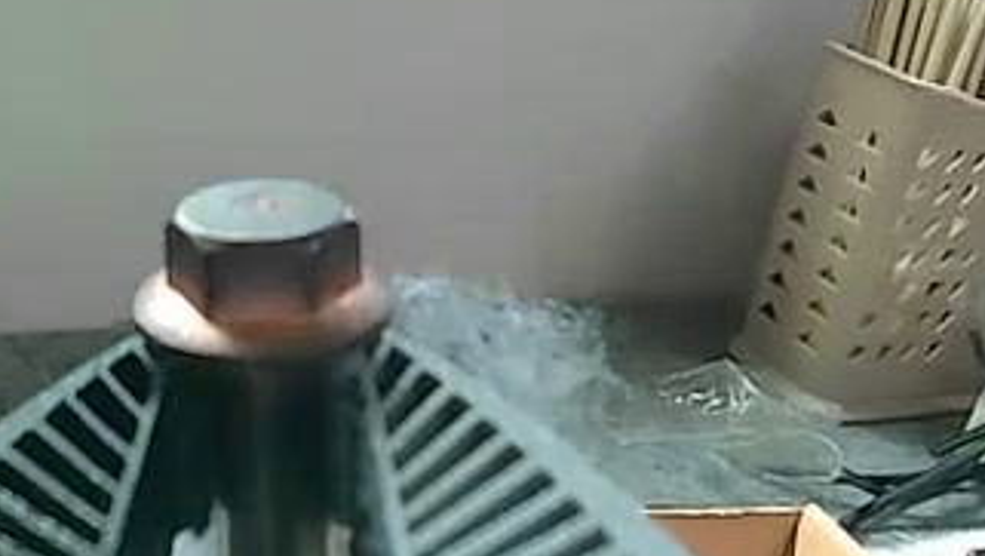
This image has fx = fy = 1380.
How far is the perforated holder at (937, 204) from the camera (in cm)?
63.0
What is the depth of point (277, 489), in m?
0.119
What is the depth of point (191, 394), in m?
0.118
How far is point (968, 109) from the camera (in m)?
0.580
